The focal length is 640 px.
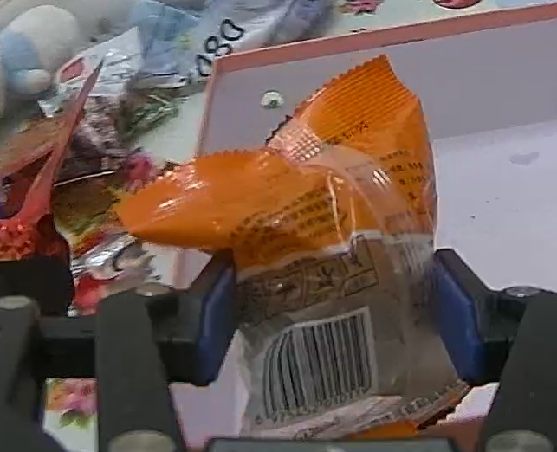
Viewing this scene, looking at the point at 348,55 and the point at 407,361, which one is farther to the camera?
the point at 348,55

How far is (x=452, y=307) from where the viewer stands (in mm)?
116

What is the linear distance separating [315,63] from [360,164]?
1.222 ft

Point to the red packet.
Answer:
(29, 216)

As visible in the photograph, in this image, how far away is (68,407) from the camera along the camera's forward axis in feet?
1.39

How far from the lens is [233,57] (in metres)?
0.49

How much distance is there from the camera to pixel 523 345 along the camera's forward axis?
0.08 meters

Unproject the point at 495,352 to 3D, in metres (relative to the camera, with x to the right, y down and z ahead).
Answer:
(0.034, 0.021, 0.097)

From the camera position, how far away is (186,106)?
25.98 inches

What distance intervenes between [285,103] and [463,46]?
0.503 ft

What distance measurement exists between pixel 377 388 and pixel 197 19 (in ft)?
2.16

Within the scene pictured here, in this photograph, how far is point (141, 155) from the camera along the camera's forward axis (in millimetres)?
611

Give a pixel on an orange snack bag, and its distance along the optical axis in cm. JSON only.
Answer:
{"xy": [323, 198], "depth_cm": 13.2}

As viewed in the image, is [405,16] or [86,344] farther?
[405,16]

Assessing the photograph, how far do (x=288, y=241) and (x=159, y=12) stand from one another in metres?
0.66

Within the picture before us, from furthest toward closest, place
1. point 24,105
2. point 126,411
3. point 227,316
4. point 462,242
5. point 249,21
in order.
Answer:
point 24,105
point 249,21
point 462,242
point 227,316
point 126,411

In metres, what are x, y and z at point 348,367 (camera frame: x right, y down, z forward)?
(0.014, 0.030, 0.130)

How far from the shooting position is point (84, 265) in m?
0.53

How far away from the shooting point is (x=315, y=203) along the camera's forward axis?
0.429ft
